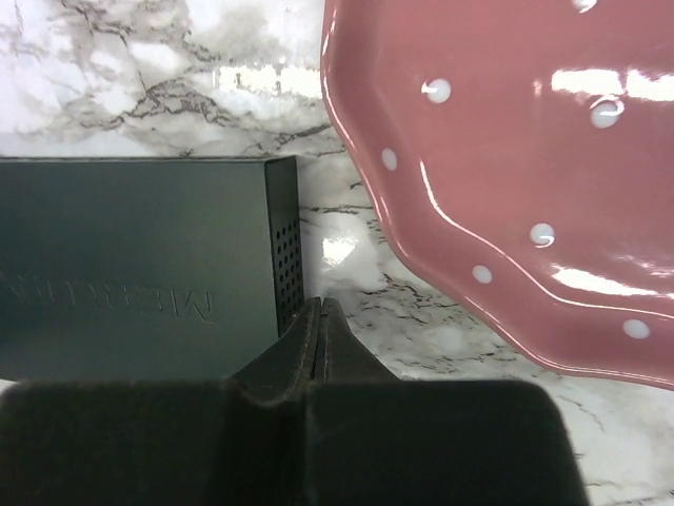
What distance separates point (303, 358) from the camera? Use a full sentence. From where the picture was taken, point (303, 358) is about 4 in away.
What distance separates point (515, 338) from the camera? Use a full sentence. From where the picture was taken, point (515, 338) is about 5 in away.
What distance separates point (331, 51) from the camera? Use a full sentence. From where the picture was taken, point (331, 51) is about 4 in away.
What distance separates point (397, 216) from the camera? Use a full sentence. From where the picture was taken, point (397, 216) is about 5 in away.
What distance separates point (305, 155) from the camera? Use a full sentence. From where the picture was taken, point (305, 155) is about 6 in away.
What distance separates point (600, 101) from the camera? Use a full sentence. From where the picture was taken, point (600, 101) is about 4 in away.
